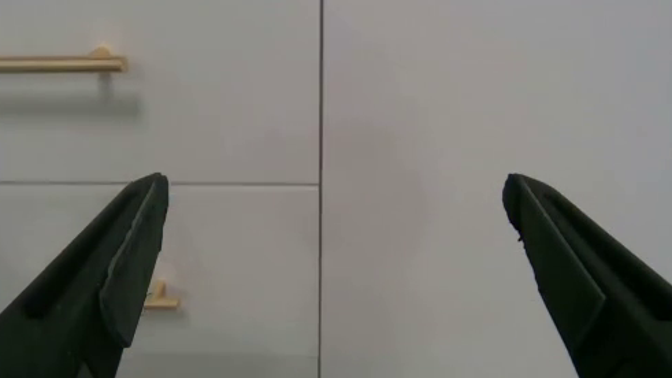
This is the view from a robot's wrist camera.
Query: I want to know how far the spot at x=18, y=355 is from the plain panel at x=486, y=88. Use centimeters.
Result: ~33.5 centimeters
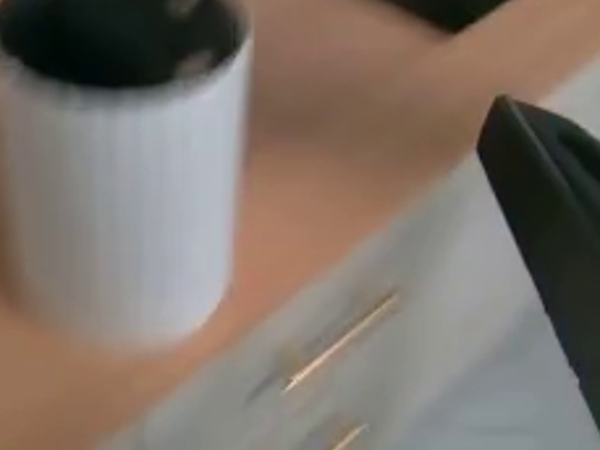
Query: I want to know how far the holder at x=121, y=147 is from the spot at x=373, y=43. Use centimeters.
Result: ~45.8 centimeters
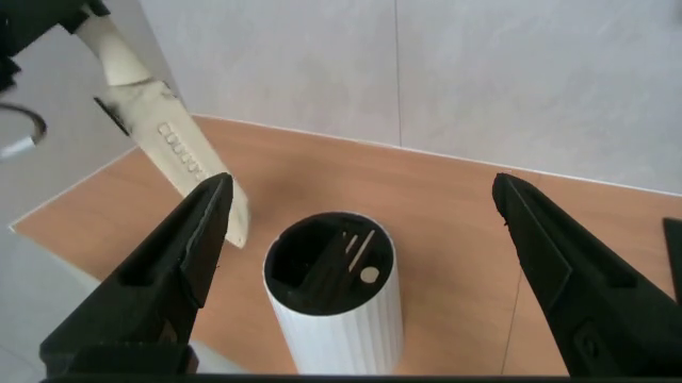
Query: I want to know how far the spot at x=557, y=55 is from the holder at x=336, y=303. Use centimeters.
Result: ~56.2 centimeters
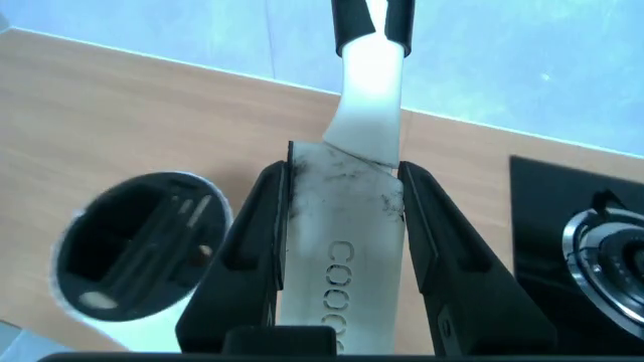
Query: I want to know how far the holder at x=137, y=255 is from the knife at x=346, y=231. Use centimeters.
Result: ~23.9 centimeters
